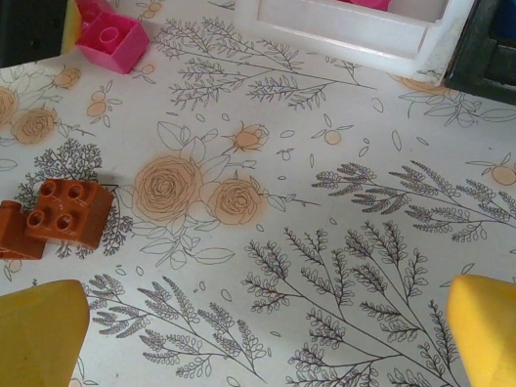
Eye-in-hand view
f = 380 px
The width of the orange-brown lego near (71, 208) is four centimetres.
